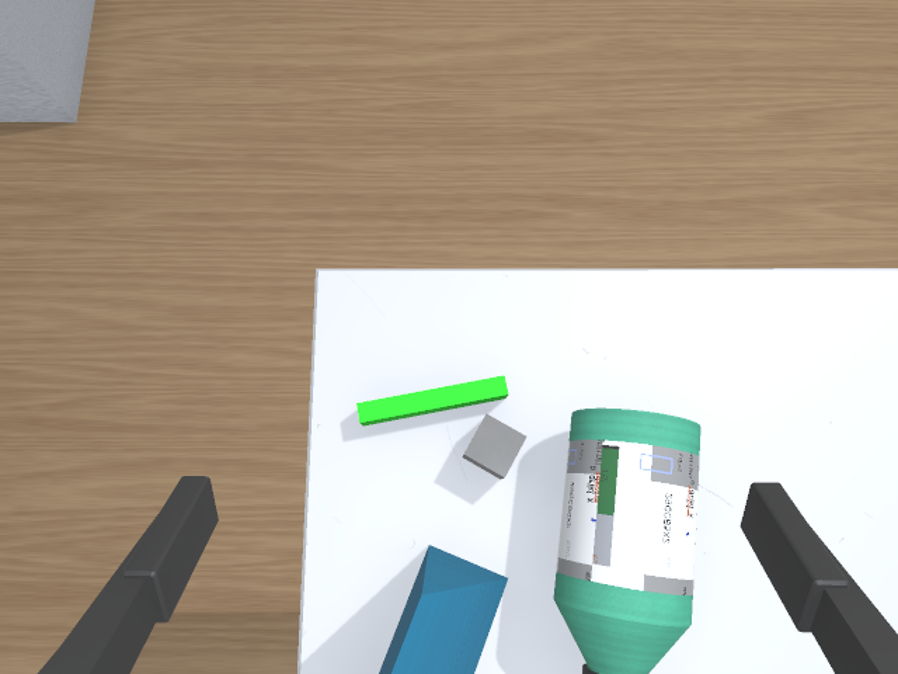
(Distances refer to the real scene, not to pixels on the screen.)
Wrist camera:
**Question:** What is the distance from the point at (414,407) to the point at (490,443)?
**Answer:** 4cm

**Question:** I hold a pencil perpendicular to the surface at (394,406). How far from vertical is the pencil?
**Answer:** 0 degrees

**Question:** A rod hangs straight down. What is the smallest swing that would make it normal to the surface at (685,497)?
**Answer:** 37 degrees

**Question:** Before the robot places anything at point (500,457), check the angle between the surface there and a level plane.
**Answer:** 0 degrees

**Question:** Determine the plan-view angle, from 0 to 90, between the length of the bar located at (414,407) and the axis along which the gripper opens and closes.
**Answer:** 12 degrees

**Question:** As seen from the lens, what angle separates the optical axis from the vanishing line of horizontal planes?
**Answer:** 76 degrees

